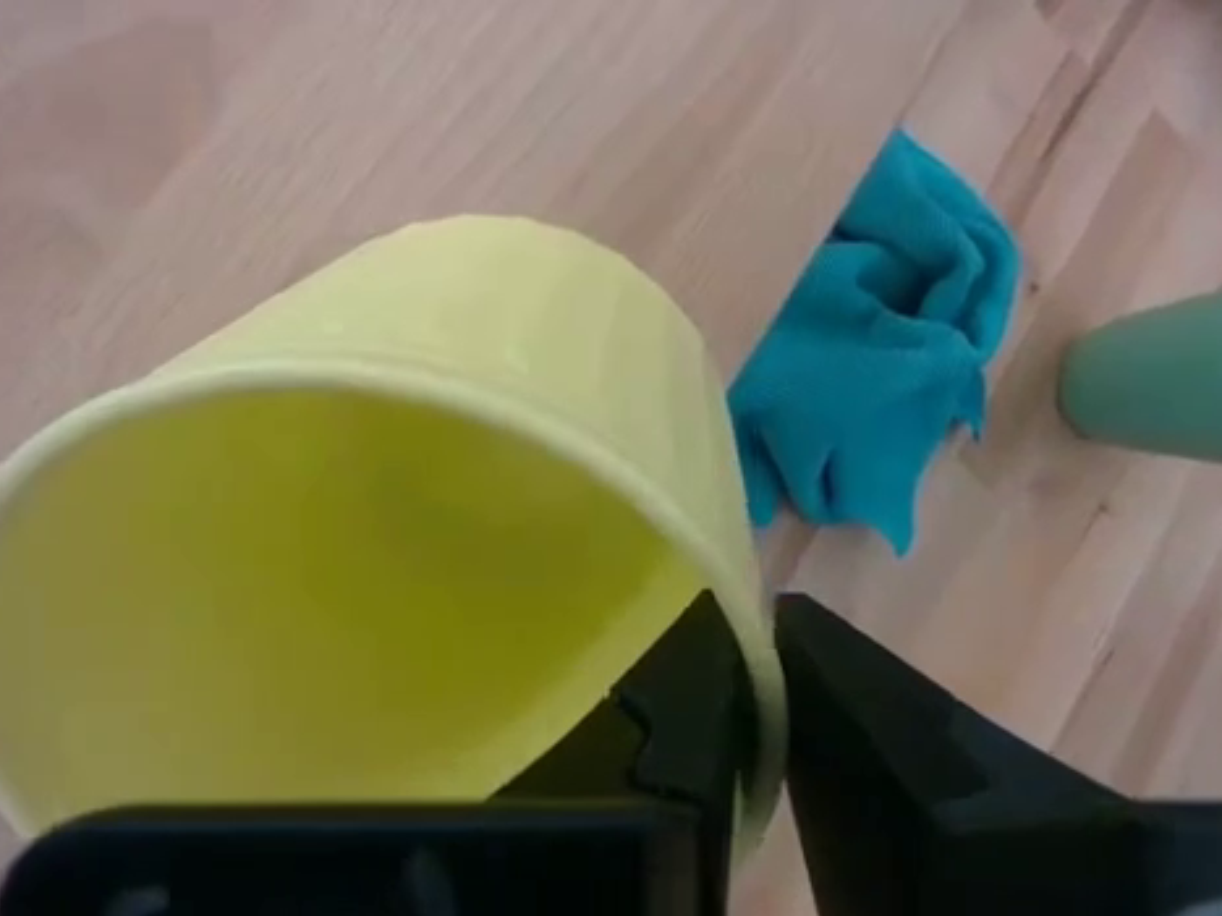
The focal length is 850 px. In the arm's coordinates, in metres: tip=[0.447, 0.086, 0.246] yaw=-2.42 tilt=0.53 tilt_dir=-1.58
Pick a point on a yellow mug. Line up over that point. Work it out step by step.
Yellow mug: at (320, 566)
Where the gripper would land: (656, 598)
Error right in the image ~ -0.054 m
Error up in the image ~ 0.005 m
Image right, in the arm's axes = (cos(yaw), sin(yaw)) = (cos(-2.42), sin(-2.42)) = (-0.751, -0.661)
Image up, in the arm's axes = (-sin(yaw), cos(yaw)) = (0.661, -0.751)
Move = error right * image right + error up * image up = -0.054 * (-0.751, -0.661) + 0.005 * (0.661, -0.751) = (0.044, 0.032) m
New position = tip + move = (0.447, 0.086) + (0.044, 0.032) = (0.491, 0.118) m
Length of the move = sqrt(0.044**2 + 0.032**2) = 0.054 m
Lined up before the move (within 0.02 m)? 0.054 >= 0.02, so no
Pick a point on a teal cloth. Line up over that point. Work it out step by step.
Teal cloth: at (856, 391)
Where the gripper would land: (656, 598)
Error right in the image ~ 0.124 m
Error up in the image ~ 0.059 m
Image right, in the arm's axes = (cos(yaw), sin(yaw)) = (cos(-2.42), sin(-2.42)) = (-0.751, -0.661)
Image up, in the arm's axes = (-sin(yaw), cos(yaw)) = (0.661, -0.751)
Move = error right * image right + error up * image up = 0.124 * (-0.751, -0.661) + 0.059 * (0.661, -0.751) = (-0.054, -0.126) m
New position = tip + move = (0.447, 0.086) + (-0.054, -0.126) = (0.393, -0.040) m
Length of the move = sqrt((-0.054)**2 + (-0.126)**2) = 0.137 m
Lined up before the move (within 0.02 m)? 0.137 >= 0.02, so no
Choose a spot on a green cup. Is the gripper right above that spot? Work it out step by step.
Green cup: at (1199, 380)
Where the gripper would land: (656, 598)
Error right in the image ~ 0.267 m
Error up in the image ~ 0.067 m
Image right, in the arm's axes = (cos(yaw), sin(yaw)) = (cos(-2.42), sin(-2.42)) = (-0.751, -0.661)
Image up, in the arm's axes = (-sin(yaw), cos(yaw)) = (0.661, -0.751)
Move = error right * image right + error up * image up = 0.267 * (-0.751, -0.661) + 0.067 * (0.661, -0.751) = (-0.156, -0.227) m
New position = tip + move = (0.447, 0.086) + (-0.156, -0.227) = (0.291, -0.141) m
Length of the move = sqrt((-0.156)**2 + (-0.227)**2) = 0.275 m
Lined up (within 0.02 m)? 0.275 >= 0.02, so no
